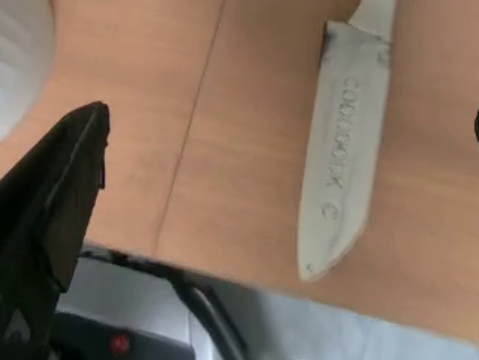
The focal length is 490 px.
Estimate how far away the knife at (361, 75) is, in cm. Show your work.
True span ≈ 4.5 cm
Opposite edges: (318, 69), (388, 79)
Apparent span = √((388 - 318)² + (79 - 69)²) = 71 px
Distance = focal length × true span / apparent span = 490 × 4.5 / 71 = 31.1 cm
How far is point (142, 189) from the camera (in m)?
0.317
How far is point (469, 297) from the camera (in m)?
0.287
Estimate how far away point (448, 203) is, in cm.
30.1
